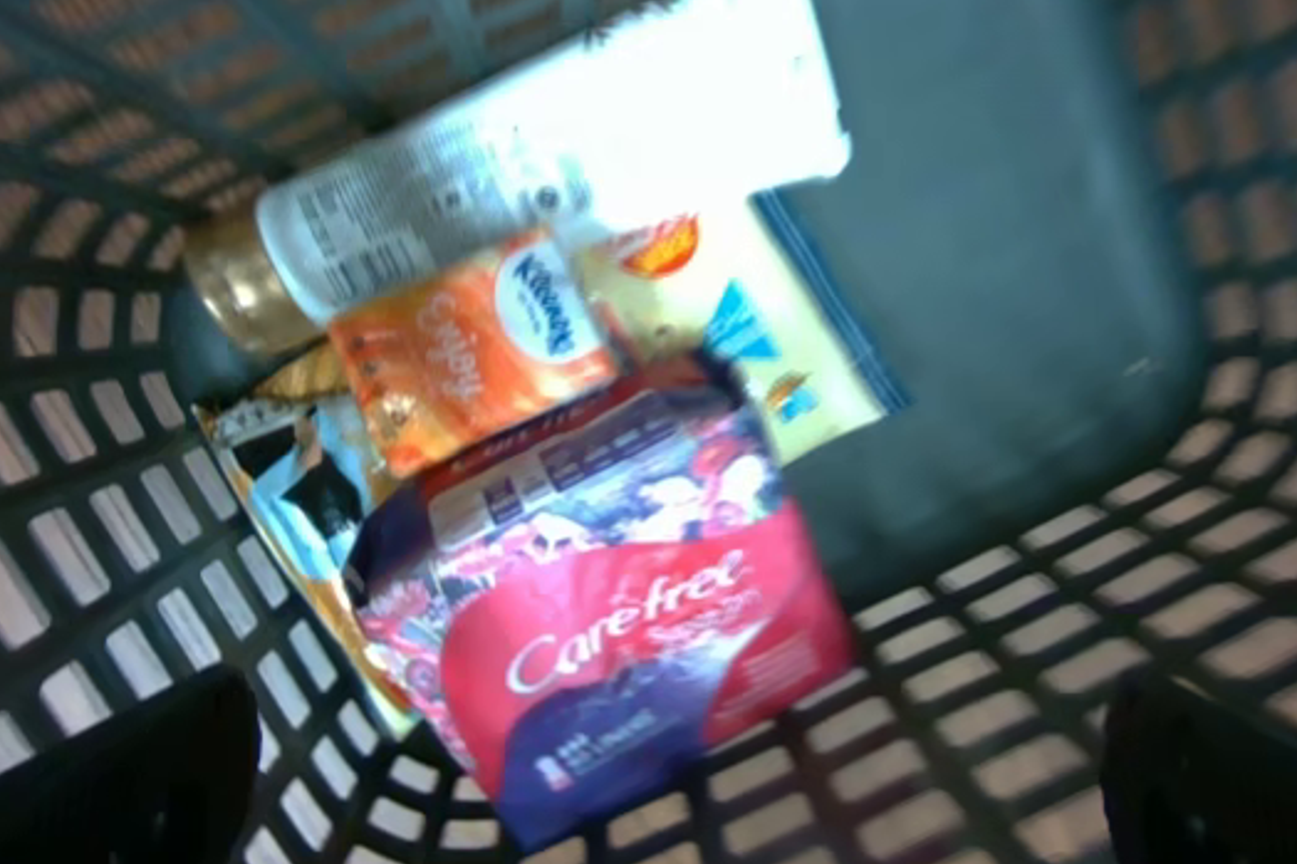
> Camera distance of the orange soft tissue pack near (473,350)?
236 millimeters.
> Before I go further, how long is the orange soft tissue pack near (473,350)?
73 millimeters.
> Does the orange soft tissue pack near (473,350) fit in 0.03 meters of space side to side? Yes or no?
No.
